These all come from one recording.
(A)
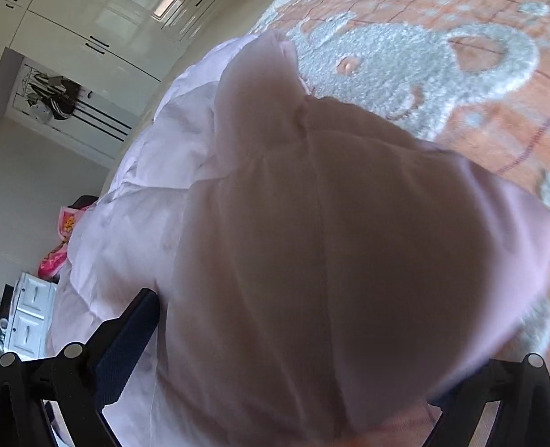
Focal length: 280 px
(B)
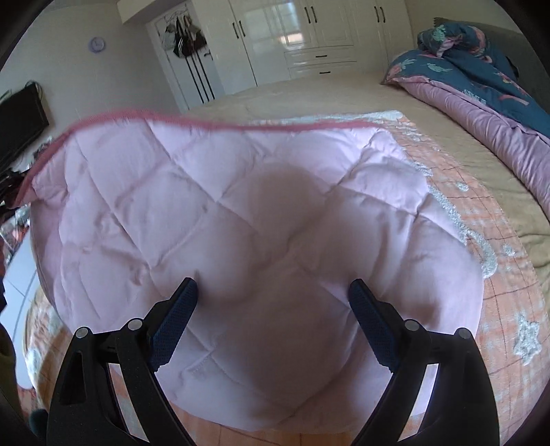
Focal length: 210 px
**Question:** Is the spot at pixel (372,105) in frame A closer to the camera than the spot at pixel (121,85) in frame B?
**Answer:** Yep.

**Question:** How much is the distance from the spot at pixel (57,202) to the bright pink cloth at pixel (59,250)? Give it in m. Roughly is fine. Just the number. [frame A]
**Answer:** 0.9

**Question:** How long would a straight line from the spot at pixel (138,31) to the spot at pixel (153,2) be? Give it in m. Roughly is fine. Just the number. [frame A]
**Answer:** 0.3

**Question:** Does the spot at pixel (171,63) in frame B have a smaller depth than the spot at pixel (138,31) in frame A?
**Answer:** Nope.

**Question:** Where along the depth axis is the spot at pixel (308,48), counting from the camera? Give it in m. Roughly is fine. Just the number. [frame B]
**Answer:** 1.7

